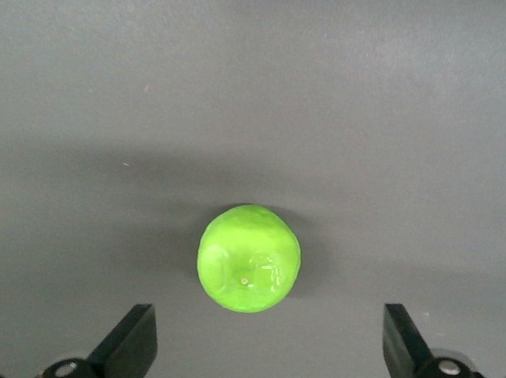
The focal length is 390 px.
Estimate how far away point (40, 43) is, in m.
0.287
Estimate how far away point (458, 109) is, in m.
0.298
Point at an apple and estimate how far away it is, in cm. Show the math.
Pixel: (248, 258)
Edge pixels: (210, 297), (285, 222)
Apparent size = √((285 - 210)² + (297 - 222)²) = 106 px
Physical size ≈ 7.3 cm
Depth = focal length · physical size / apparent size = 390 · 7.3 / 106 = 26.9 cm
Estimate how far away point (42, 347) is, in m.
0.347
